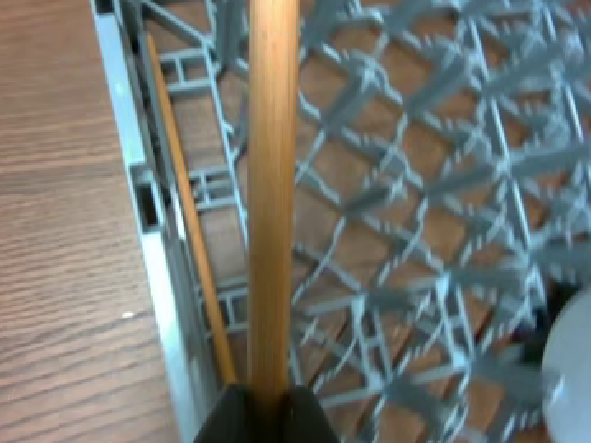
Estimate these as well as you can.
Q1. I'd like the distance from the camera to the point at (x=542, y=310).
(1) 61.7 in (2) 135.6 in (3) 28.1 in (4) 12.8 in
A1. (4)

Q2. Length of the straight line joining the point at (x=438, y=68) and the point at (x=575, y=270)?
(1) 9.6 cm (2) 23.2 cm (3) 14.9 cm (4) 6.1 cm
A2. (3)

